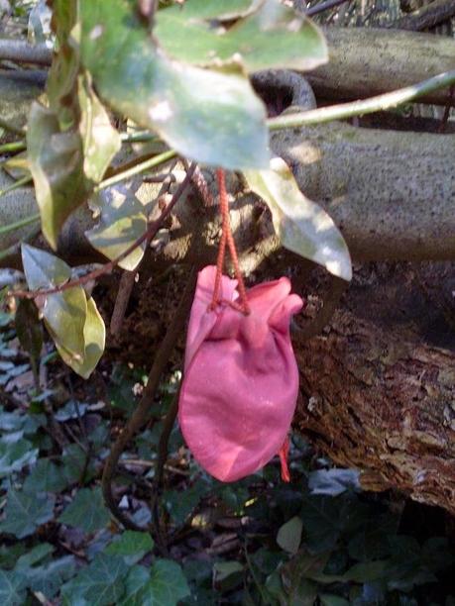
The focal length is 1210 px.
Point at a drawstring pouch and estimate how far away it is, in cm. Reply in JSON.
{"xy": [238, 369], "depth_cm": 65.2}
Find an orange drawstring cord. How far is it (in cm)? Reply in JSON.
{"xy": [232, 251], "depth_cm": 61.9}
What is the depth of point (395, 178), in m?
0.718
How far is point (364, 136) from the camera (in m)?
0.743
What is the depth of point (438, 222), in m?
0.711
